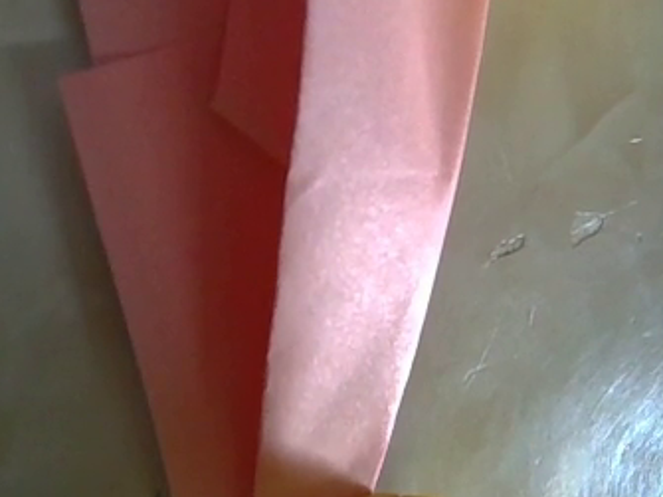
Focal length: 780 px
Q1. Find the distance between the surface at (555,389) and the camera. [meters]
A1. about 0.110 meters

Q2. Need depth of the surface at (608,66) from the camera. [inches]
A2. about 4.0 inches

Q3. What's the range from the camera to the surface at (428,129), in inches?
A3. about 3.1 inches

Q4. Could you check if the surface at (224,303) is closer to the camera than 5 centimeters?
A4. no

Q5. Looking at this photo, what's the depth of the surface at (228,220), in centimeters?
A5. about 7.1 centimeters

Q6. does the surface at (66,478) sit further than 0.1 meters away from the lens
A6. no

